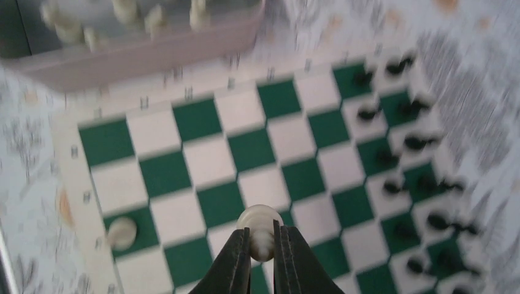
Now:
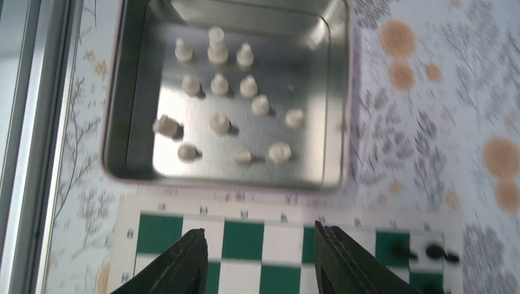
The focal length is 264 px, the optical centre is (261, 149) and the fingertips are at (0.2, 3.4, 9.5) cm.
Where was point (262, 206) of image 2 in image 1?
[204, 78]
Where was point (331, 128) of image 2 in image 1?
out of view
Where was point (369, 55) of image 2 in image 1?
out of view
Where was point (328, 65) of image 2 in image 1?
out of view
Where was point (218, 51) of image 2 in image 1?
out of view
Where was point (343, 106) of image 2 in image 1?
out of view
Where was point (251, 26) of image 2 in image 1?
out of view
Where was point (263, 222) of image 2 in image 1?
[213, 96]
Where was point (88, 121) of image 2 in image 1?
out of view
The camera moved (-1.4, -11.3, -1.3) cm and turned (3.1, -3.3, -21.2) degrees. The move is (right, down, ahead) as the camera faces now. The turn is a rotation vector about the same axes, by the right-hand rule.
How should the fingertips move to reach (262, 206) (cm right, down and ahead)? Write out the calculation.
In image 1: (204, 78)
Lens distortion: small
Without the rotation = (204, 78) rotated by (-3.1, 3.3, 21.2) degrees = (246, 81)
Shift in y = 81 - 206 = -125 px
Pixels from centre = 81 - 149 = -68 px
Depth = (focal length × move down - pixels from centre × move ahead) / shift = (264 × (-11.3) - (-68) × (-1.3)) / (-125) = (-2983.2 - 88.4) / (-125) = -3071.6 / (-125) = 24.6 cm
Right of the camera = (x - centre x) × depth / focal length = (262 - 261) × 24.6 / 264 = 0.1 cm
Down from the camera = (y - centre y) × depth / focal length = (206 - 149) × 24.6 / 264 = 5.3 cm
From the fingertips = (right, down, depth) - fingertips = (0.1, 5.3, 24.6) - (0.2, 3.4, 9.5) = (-0.1, 1.9, 15.1) cm
Between the fingers? no
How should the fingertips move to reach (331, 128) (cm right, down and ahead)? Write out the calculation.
In image 1: out of view, so can't triangulate
Estimated depth ≈ 25.2 cm
Right of the camera = (x - centre x) × depth / focal length = (331 - 261) × 25.2 / 264 = 6.7 cm
Down from the camera = (y - centre y) × depth / focal length = (128 - 149) × 25.2 / 264 = -2.0 cm
From the fingertips = (right, down, depth) - fingertips = (6.7, -2.0, 25.2) - (0.2, 3.4, 9.5) = (6.5, -5.4, 15.7) cm
Between the fingers? no
